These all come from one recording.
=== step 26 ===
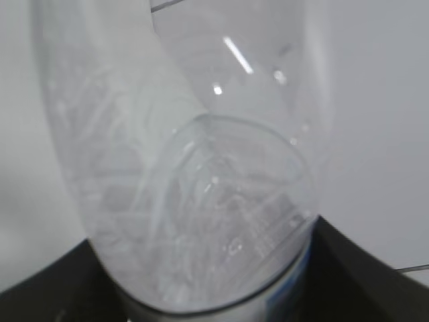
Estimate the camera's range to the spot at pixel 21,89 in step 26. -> about 0.239 m
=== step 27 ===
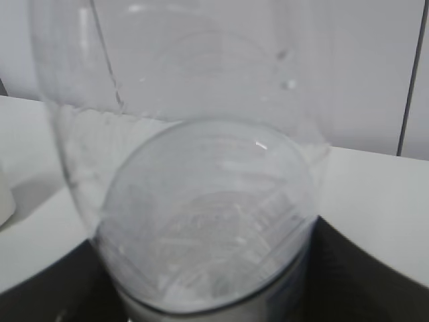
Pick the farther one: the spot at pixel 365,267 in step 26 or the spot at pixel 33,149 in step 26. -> the spot at pixel 33,149 in step 26
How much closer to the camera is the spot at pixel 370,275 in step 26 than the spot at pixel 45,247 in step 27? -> 0.244 m
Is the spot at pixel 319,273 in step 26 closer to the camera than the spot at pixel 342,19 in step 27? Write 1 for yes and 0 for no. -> 1
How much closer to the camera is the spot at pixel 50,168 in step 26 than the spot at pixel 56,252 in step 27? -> 0.067 m
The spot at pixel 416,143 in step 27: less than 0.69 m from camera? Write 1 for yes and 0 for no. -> 1
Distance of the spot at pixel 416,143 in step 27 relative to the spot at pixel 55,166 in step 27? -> about 0.439 m
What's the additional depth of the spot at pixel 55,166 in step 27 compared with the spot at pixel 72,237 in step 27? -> about 0.120 m
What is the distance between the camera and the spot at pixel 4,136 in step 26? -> about 0.215 m
